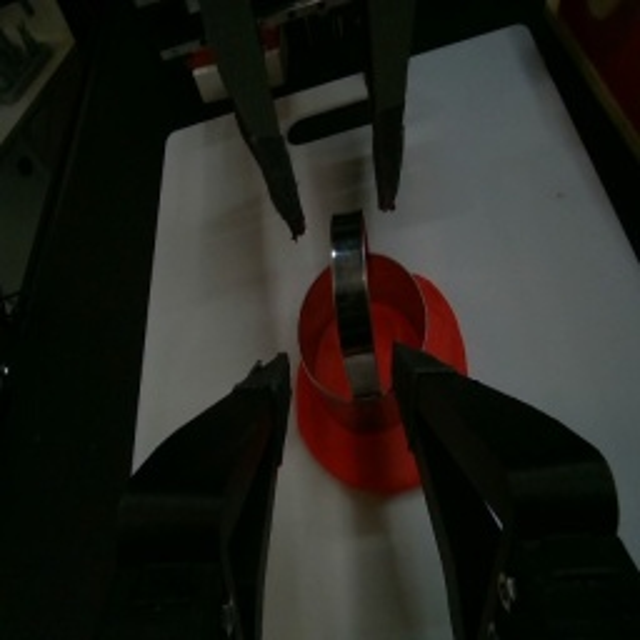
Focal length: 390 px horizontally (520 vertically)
### Tell me how far it is between point x=206, y=351 and point x=81, y=133. Use mm.
I get 223 mm.

### What is the distance between the camera and point x=576, y=356 (mm)?
176 mm from the camera.

### Is point x=81, y=133 nearer the camera than point x=276, y=61 is? Answer yes or no.
no

### Tell me how far into the scene point x=348, y=196 sits, measured from the camera. Use mm.
242 mm or so.

### From point x=348, y=196, how far is point x=278, y=56 (mm)?
111 mm

### is the camera less than 370 mm away from point x=278, y=56
Answer yes or no.
yes

